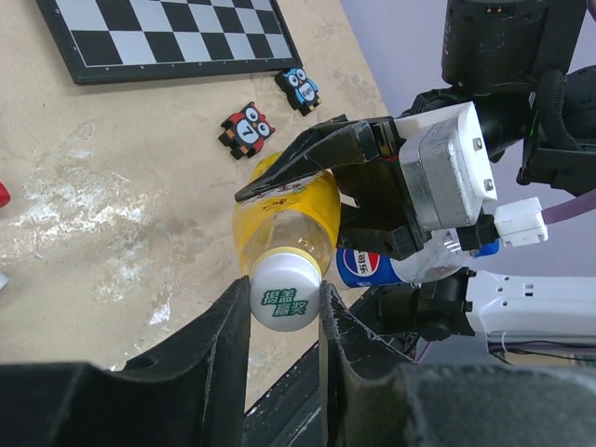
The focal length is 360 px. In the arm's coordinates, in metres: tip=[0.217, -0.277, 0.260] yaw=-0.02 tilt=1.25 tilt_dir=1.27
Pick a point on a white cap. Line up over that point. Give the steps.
White cap: at (286, 279)
Where the gripper would land: (283, 286)
Offset right in the picture ≈ -0.001 m
Offset up in the picture ≈ 0.003 m
Picture right, in the arm's axes = (cos(yaw), sin(yaw)) = (cos(-0.02), sin(-0.02)) = (1.000, -0.020)
Picture up, in the arm's axes = (-sin(yaw), cos(yaw)) = (0.020, 1.000)
Move = offset right * picture right + offset up * picture up = -0.001 * (1.000, -0.020) + 0.003 * (0.020, 1.000) = (-0.001, 0.003) m
Goal = tip + move = (0.217, -0.277) + (-0.001, 0.003) = (0.216, -0.274) m
Distance to move = sqrt((-0.001)^2 + 0.003^2) = 0.003 m
Lined up before the move (within 0.02 m)? 0.003 < 0.02, so yes
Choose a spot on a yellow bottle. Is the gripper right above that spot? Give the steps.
Yellow bottle: at (286, 228)
Where the gripper would land: (283, 286)
Offset right in the picture ≈ 0.014 m
Offset up in the picture ≈ 0.032 m
Picture right, in the arm's axes = (cos(yaw), sin(yaw)) = (cos(-0.02), sin(-0.02)) = (1.000, -0.020)
Picture up, in the arm's axes = (-sin(yaw), cos(yaw)) = (0.020, 1.000)
Move = offset right * picture right + offset up * picture up = 0.014 * (1.000, -0.020) + 0.032 * (0.020, 1.000) = (0.015, 0.032) m
Goal = tip + move = (0.217, -0.277) + (0.015, 0.032) = (0.232, -0.245) m
Distance to move = sqrt(0.015^2 + 0.032^2) = 0.035 m
Lined up (within 0.02 m)? 0.035 >= 0.02, so no
